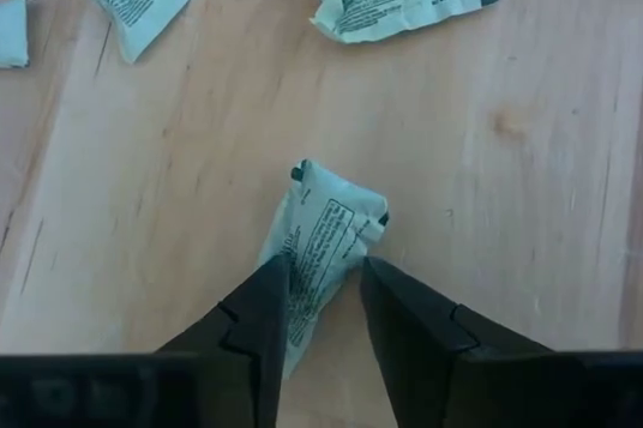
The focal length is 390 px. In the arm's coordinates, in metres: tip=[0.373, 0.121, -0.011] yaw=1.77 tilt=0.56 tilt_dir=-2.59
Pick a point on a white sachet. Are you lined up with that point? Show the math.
White sachet: at (330, 218)
Going straight down, the gripper lands at: (334, 277)
Gap right in the picture: about -0.001 m
Gap up in the picture: about 0.015 m
Picture right, in the arm's axes = (cos(yaw), sin(yaw)) = (cos(1.77), sin(1.77)) = (-0.198, 0.980)
Picture up, in the arm's axes = (-sin(yaw), cos(yaw)) = (-0.980, -0.198)
Move = gap right * picture right + gap up * picture up = -0.001 * (-0.198, 0.980) + 0.015 * (-0.980, -0.198) = (-0.015, -0.004) m
Target = tip + move = (0.373, 0.121) + (-0.015, -0.004) = (0.358, 0.117) m
Length of the move = sqrt((-0.015)^2 + (-0.004)^2) = 0.016 m
Lined up (within 0.02 m)? 0.016 < 0.02, so yes
